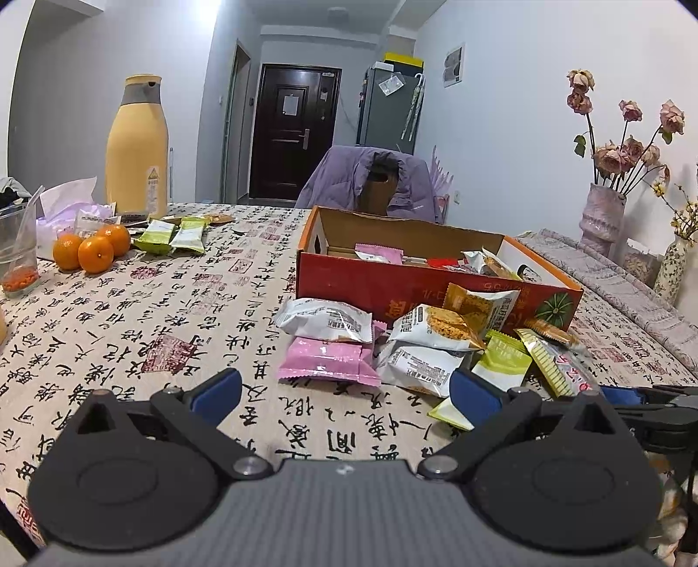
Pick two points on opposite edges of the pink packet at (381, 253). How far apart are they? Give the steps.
Actual size ≈ 7.5 cm
Edges: (354, 248), (402, 257)
Size in the image = √((402 − 354)² + (257 − 248)²) = 49 px
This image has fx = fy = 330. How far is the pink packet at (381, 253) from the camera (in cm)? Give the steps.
Distance from the camera = focal length × actual size / size in the image = 330 × 7.5 / 49 = 50.5 cm
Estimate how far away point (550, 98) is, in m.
1.025
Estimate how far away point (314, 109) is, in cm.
421.0
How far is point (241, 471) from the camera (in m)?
0.056
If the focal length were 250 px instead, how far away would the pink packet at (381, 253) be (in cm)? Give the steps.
Distance from the camera = focal length × actual size / size in the image = 250 × 7.5 / 49 = 38.3 cm
